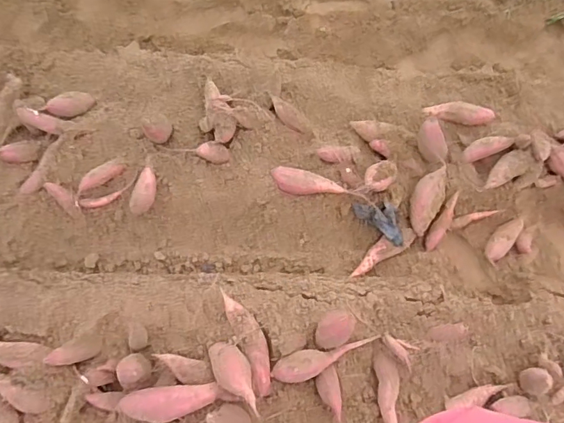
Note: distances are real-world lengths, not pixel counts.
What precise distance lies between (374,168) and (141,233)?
72.1 centimetres

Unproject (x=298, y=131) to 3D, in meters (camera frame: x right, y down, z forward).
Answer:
(0.056, -0.256, 1.497)

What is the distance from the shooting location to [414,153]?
1.476m

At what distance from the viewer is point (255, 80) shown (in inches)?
61.27

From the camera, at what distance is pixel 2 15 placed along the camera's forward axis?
184.2 centimetres

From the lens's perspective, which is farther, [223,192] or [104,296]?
[223,192]

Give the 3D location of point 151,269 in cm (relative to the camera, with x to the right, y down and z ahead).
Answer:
(-38.4, 17.1, 141.7)

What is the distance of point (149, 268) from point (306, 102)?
2.335ft

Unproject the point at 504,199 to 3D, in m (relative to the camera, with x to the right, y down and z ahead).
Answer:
(0.702, -0.038, 1.440)

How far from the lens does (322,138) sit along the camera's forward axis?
1.493 metres

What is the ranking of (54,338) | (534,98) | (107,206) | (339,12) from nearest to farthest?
(54,338) < (107,206) < (534,98) < (339,12)

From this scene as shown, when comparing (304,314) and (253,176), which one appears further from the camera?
(253,176)

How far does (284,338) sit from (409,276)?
42.6cm

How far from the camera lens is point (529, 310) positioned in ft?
4.033

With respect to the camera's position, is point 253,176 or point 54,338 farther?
point 253,176

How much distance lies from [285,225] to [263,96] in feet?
1.399

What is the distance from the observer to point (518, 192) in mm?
1437

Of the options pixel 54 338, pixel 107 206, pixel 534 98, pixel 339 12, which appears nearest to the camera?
pixel 54 338

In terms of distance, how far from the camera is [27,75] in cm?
156.4

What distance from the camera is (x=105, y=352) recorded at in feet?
3.850

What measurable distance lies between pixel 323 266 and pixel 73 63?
1.074 metres

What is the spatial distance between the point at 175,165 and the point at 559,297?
3.910 ft

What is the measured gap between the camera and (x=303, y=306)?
1.233 m
